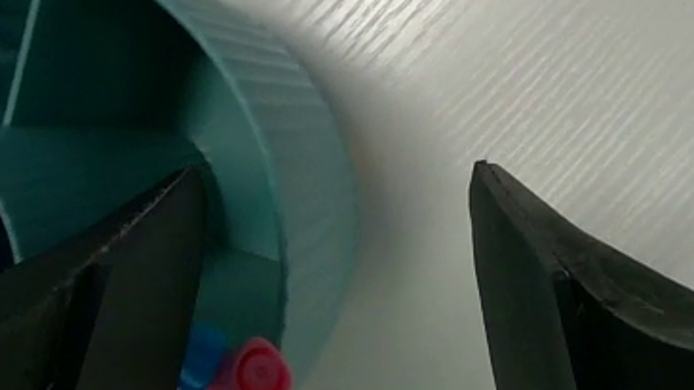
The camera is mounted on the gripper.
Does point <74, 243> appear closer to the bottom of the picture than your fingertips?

Yes.

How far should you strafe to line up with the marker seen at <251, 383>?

It's 15 millimeters to the left.

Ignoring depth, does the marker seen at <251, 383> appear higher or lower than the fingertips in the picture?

The marker seen at <251, 383> is lower in the picture.

